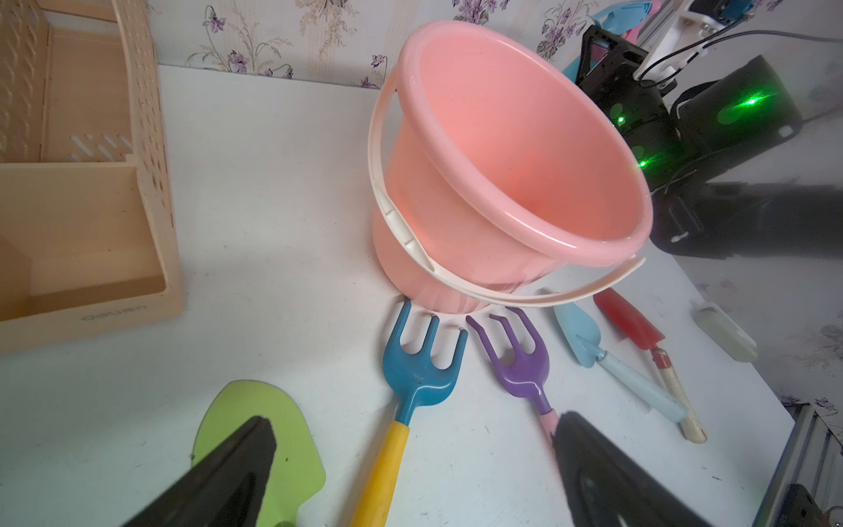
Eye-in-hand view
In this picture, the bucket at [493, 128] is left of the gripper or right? right
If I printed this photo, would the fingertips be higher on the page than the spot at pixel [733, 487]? yes
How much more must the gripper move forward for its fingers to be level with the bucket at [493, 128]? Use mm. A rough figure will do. 278 millimetres
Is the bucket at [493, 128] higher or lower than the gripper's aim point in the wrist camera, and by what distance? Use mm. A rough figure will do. 63 millimetres up
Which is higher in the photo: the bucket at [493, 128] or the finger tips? the bucket at [493, 128]
